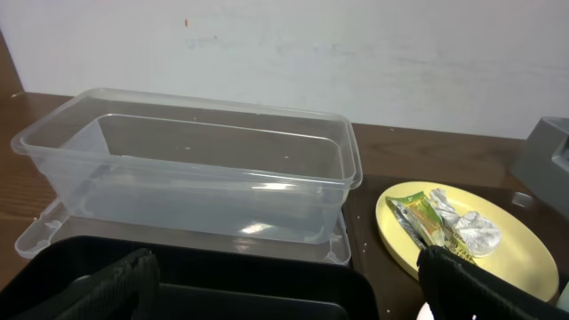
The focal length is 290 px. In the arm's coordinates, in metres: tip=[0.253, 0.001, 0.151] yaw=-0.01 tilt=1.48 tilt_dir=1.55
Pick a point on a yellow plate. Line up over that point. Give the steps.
Yellow plate: pixel (520, 262)
Spot straight below the gripper: below the image
Error right in the image ≈ 0.278 m
Error up in the image ≈ 0.150 m
Image right, in the arm's axes = (cos(yaw), sin(yaw)) = (cos(-0.01), sin(-0.01)) = (1.000, -0.010)
Image up, in the arm's axes = (-sin(yaw), cos(yaw)) = (0.010, 1.000)
Move = error right × image right + error up × image up = 0.278 × (1.000, -0.010) + 0.150 × (0.010, 1.000) = (0.280, 0.147) m
New position = tip + move = (0.253, 0.001) + (0.280, 0.147) = (0.533, 0.148) m
Length of the move = √(0.280² + 0.147²) = 0.316 m
Already lined up (within 0.02 m)? 0.316 ≥ 0.02, so no
